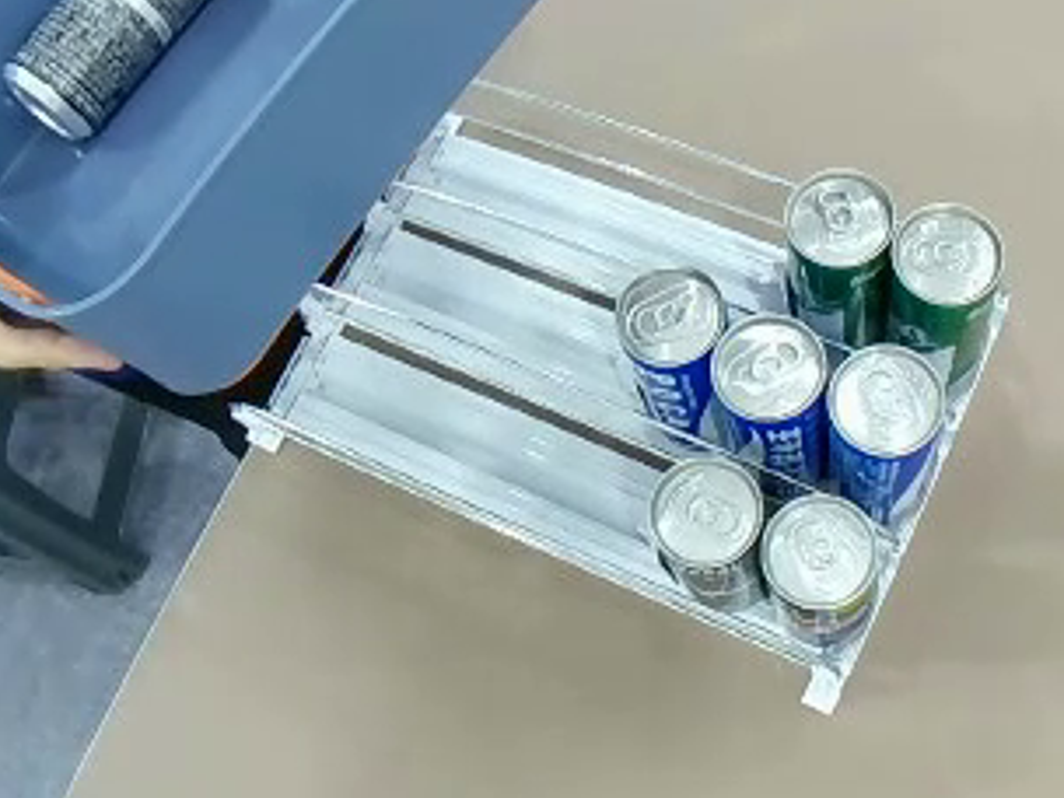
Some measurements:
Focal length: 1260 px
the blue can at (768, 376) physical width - 0.05 metres
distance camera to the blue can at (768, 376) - 0.55 metres
